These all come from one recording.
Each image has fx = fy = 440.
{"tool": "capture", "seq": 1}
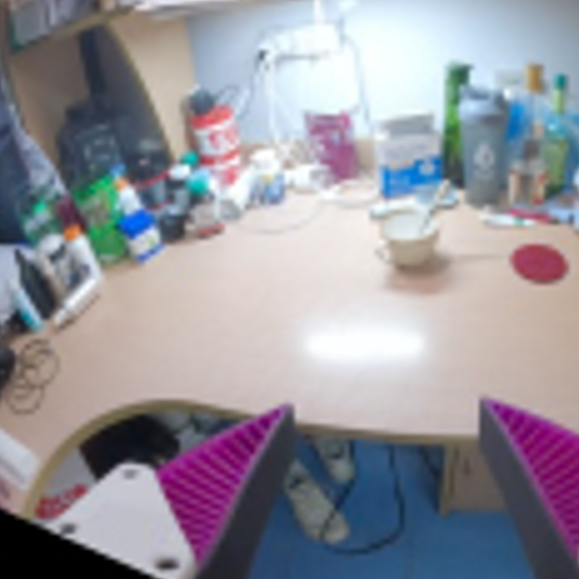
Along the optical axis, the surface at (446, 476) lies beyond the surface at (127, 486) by 788 millimetres.
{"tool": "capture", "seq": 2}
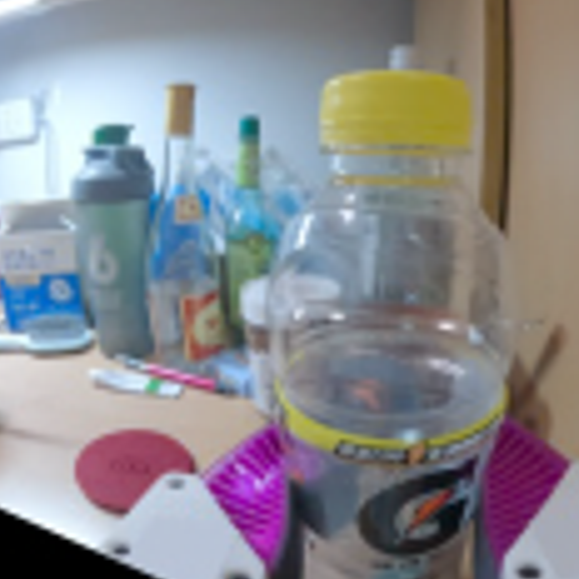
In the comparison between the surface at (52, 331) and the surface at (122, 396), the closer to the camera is the surface at (122, 396).
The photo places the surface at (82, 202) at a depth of 412 millimetres.
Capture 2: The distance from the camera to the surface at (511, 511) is 79 millimetres.
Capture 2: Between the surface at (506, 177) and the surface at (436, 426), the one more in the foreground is the surface at (436, 426).
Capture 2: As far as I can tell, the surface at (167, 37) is 620 millimetres from the camera.
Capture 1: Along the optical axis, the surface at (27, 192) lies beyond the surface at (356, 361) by 324 millimetres.
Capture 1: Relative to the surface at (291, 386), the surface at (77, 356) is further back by 122 millimetres.
